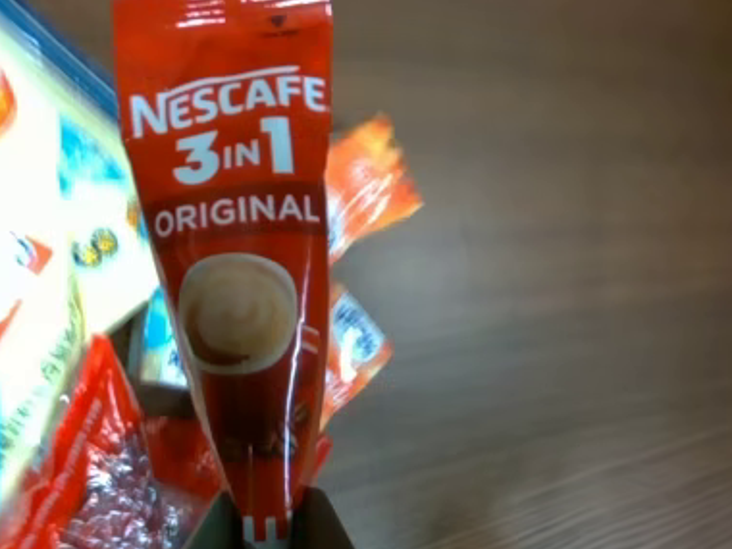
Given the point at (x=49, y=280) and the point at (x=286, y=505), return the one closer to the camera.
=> point at (x=286, y=505)
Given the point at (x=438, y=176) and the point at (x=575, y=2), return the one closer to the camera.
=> point at (x=438, y=176)
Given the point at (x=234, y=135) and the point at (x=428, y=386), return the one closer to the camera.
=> point at (x=234, y=135)
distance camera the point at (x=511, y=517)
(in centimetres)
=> 42.1
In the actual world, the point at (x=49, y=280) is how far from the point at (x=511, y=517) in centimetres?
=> 33.4
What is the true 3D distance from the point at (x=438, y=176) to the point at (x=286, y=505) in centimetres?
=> 31.8
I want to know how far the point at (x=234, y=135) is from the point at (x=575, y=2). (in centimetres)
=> 42.8
